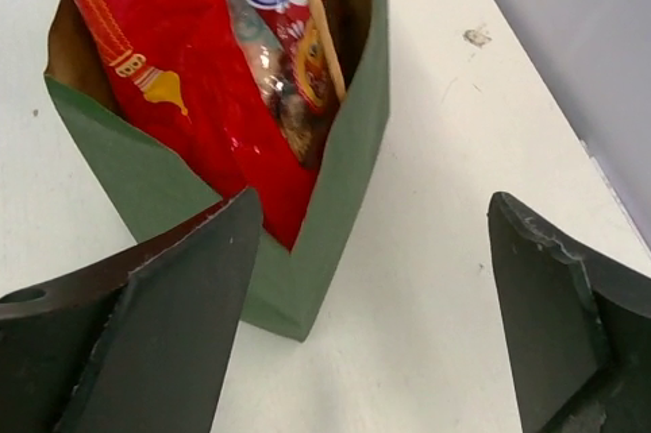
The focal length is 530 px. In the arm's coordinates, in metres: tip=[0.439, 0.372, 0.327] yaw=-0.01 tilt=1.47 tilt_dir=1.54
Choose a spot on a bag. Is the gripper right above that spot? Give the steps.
Bag: pixel (154, 190)
Spot straight below the gripper: (297, 380)
Error right in the image ≈ -0.079 m
Error up in the image ≈ 0.036 m
Image right, in the arm's axes = (cos(yaw), sin(yaw)) = (cos(-0.01), sin(-0.01)) = (1.000, -0.010)
Image up, in the arm's axes = (-sin(yaw), cos(yaw)) = (0.010, 1.000)
Move = error right × image right + error up × image up = -0.079 × (1.000, -0.010) + 0.036 × (0.010, 1.000) = (-0.079, 0.037) m
Goal = tip + move = (0.439, 0.372) + (-0.079, 0.037) = (0.360, 0.409) m
Length of the move = √((-0.079)² + 0.037²) = 0.087 m
Lined up (within 0.02 m)? 0.087 ≥ 0.02, so no
